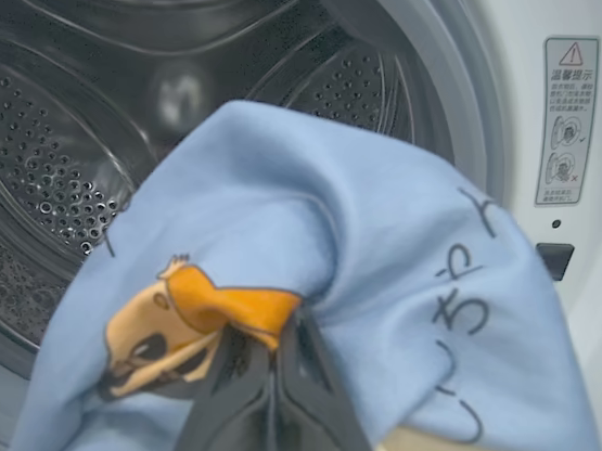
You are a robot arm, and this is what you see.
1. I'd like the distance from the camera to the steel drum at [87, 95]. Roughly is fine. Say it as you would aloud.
Fifty-three centimetres.
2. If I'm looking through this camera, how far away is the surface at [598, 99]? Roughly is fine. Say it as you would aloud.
Twenty-five centimetres.
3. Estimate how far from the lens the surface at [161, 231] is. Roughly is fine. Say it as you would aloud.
Ten centimetres.
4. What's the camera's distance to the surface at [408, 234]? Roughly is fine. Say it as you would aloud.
Nine centimetres.
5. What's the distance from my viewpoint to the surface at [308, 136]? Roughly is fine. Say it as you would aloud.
Eleven centimetres.
